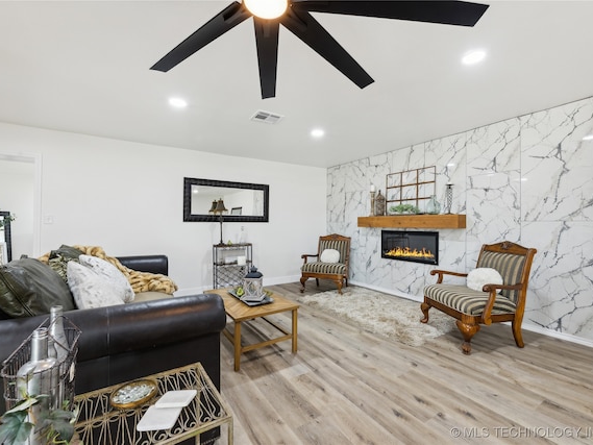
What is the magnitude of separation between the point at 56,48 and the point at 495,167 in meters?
4.40

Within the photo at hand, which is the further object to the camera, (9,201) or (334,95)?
(9,201)

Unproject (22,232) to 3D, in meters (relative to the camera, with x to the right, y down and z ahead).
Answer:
(-6.63, 0.25, 7.05)

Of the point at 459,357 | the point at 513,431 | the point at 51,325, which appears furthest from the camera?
the point at 459,357

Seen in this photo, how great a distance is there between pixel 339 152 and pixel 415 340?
10.4 feet

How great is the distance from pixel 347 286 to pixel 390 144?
2590mm

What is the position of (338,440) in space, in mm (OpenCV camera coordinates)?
(234, 1204, 1533)

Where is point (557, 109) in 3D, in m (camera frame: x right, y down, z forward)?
(2.79, -1.20, 2.86)

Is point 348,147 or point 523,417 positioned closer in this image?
point 523,417

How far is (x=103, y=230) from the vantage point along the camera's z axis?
4046 millimetres

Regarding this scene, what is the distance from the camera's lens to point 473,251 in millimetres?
3547

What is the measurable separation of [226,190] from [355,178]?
245cm

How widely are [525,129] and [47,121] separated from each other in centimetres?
562

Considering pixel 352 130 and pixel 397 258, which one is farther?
pixel 397 258

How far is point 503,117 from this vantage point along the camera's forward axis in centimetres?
316

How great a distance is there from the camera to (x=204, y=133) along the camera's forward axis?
12.7 ft

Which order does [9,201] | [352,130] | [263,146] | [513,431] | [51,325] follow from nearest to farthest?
[51,325], [513,431], [352,130], [263,146], [9,201]

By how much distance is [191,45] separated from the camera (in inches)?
59.6

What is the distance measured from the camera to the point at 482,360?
2.37m

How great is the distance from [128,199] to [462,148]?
480cm

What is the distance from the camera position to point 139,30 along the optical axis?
1.86 m

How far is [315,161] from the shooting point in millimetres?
5434

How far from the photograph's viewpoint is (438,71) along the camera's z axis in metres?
2.23
